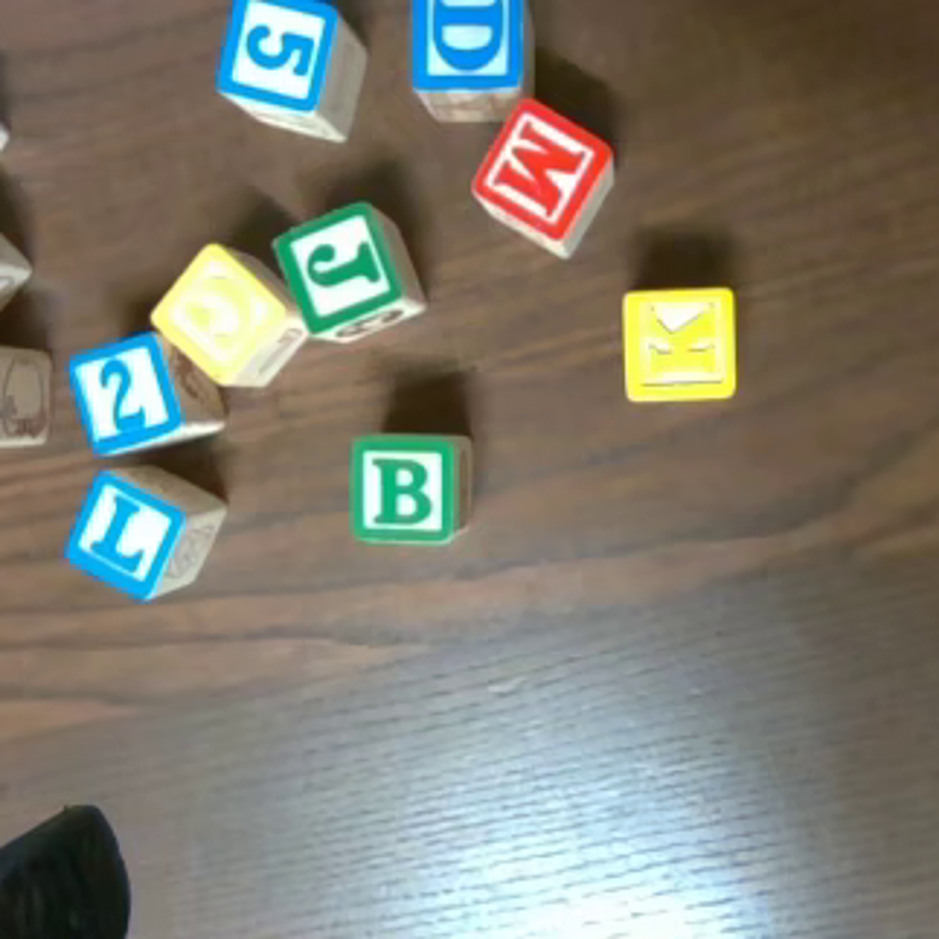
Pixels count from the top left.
- To tow the yellow cube at (681, 321) closer to the centre of the photo, which side of it should the rope be tied to, left or right?
A. left B. right
- A
- For a grab at the centre of this view, which way would the grab be too far relative to the block at (146, 533), left or right?
A. left B. right
- B
- If I put my fingers on the left side of the yellow cube at (681, 321), from the camera's view, are they between the yellow cube at (681, 321) and the block at (146, 533)?
A. yes B. no
- A
